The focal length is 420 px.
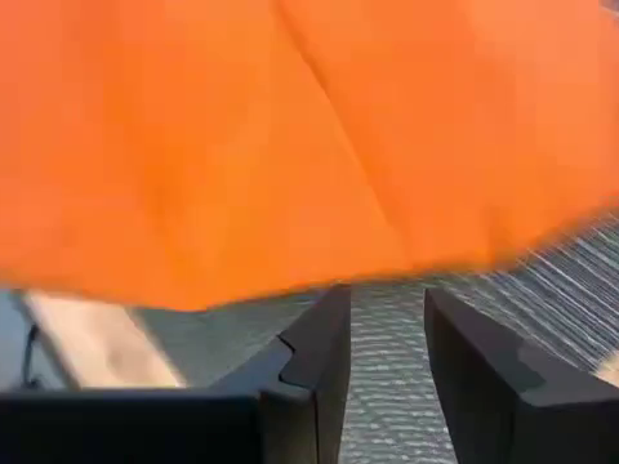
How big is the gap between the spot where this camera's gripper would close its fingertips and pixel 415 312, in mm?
110

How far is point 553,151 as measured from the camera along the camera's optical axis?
171 mm

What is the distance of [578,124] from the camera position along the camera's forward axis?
16.6 centimetres

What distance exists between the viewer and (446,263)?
0.651 feet

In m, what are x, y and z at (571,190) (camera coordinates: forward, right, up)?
(0.168, 0.111, 0.018)

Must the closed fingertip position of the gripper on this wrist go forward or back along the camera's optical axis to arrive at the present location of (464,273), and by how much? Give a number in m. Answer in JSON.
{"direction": "forward", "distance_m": 0.088}

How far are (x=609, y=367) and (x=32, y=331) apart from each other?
1.601 feet

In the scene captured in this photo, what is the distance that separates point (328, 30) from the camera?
0.761 feet

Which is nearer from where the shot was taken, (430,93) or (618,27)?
(618,27)

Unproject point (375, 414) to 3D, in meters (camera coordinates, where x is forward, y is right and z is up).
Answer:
(0.224, 0.036, -0.099)

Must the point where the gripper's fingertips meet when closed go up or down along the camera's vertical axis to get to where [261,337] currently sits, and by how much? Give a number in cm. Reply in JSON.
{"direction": "down", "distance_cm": 4.8}

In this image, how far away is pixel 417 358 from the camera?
0.689 feet

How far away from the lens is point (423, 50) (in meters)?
0.204

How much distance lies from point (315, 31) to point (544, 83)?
12.6cm

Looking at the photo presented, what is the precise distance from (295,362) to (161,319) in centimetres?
28.8

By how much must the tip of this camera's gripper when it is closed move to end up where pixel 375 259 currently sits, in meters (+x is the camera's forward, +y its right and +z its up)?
(0.111, 0.014, 0.004)

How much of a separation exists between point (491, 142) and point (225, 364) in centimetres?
21.8

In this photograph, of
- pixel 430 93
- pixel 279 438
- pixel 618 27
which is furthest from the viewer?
pixel 430 93

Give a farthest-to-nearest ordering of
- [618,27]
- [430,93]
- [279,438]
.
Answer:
[430,93] > [618,27] > [279,438]

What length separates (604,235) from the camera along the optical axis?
16.2 centimetres

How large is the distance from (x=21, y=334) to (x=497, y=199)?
1.553ft

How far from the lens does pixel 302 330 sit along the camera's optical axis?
0.254ft

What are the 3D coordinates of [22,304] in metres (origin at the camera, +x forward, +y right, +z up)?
(0.461, -0.295, -0.075)

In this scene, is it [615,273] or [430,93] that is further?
[430,93]

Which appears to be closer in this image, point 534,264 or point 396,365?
point 534,264

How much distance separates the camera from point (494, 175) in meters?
0.185

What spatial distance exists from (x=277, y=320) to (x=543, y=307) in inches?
5.95
